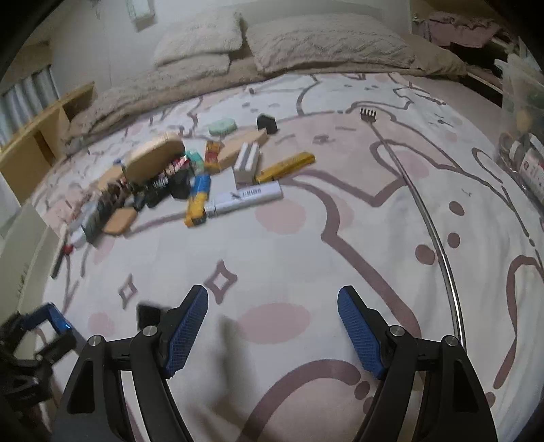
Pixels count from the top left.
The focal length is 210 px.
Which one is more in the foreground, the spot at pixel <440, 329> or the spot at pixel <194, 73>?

The spot at pixel <440, 329>.

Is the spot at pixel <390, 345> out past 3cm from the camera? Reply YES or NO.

YES.

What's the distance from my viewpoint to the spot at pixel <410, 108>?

31.2cm.

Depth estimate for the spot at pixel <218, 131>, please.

31.7cm.

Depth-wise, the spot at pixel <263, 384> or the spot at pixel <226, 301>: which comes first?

The spot at pixel <263, 384>.

